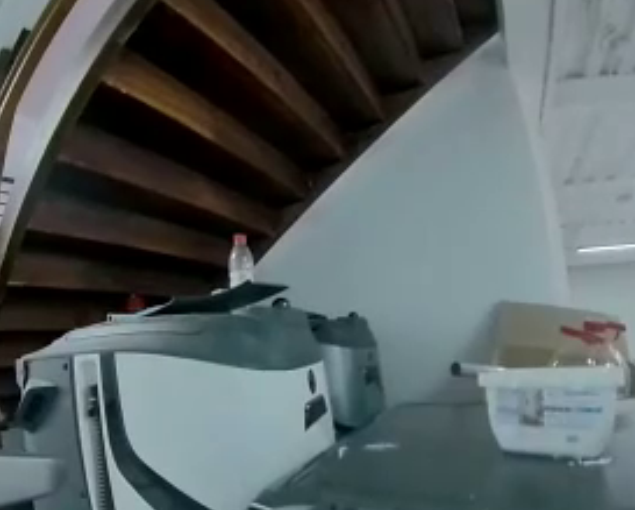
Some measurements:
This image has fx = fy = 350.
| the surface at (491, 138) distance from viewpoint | 1.7 m |
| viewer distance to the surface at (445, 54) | 1.7 m |
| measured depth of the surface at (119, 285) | 1.5 m |
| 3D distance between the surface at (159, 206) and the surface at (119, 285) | 0.4 m |
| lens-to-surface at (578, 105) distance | 2.2 m |
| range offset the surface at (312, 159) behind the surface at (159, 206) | 0.4 m |
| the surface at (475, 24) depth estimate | 1.7 m |
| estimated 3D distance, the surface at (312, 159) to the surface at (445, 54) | 0.9 m |
